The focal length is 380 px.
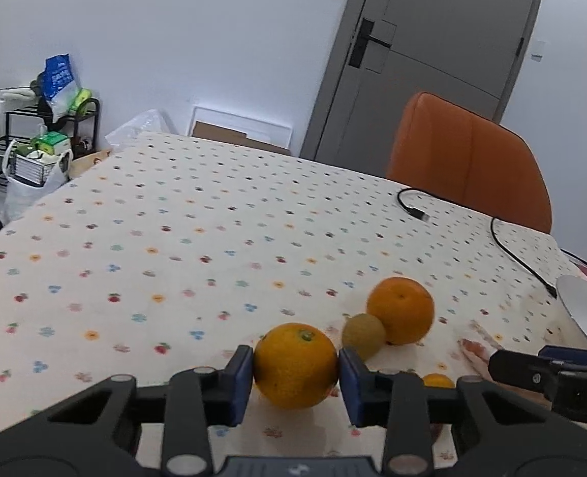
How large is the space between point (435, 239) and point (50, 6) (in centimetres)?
196.7

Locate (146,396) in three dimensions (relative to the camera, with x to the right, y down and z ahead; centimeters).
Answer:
(-3.8, 4.1, 8.7)

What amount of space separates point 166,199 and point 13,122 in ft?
6.256

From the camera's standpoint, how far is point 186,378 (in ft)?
0.307

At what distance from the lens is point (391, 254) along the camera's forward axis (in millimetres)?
333

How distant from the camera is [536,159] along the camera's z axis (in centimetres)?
129.8

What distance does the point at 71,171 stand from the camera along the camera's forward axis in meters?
1.372

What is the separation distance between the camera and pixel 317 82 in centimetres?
156.2

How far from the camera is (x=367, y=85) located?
1548mm

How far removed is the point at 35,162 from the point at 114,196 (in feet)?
4.369

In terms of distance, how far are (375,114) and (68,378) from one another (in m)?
1.661

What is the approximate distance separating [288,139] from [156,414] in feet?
5.386

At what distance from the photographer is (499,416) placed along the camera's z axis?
7.6 centimetres

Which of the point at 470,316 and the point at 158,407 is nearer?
the point at 158,407

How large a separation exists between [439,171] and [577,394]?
594 mm

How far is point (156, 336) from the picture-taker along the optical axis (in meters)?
0.178

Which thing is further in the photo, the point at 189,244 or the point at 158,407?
the point at 189,244

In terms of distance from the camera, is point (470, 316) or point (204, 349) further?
point (470, 316)

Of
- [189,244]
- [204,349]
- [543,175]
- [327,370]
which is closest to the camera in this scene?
[327,370]

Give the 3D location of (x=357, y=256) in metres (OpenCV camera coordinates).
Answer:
(0.053, 0.015, 0.312)

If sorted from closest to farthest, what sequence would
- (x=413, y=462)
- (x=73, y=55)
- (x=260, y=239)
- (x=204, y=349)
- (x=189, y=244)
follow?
(x=413, y=462) → (x=204, y=349) → (x=189, y=244) → (x=260, y=239) → (x=73, y=55)

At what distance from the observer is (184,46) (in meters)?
1.460

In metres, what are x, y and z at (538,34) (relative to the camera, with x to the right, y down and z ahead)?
(1.136, -0.989, 1.309)
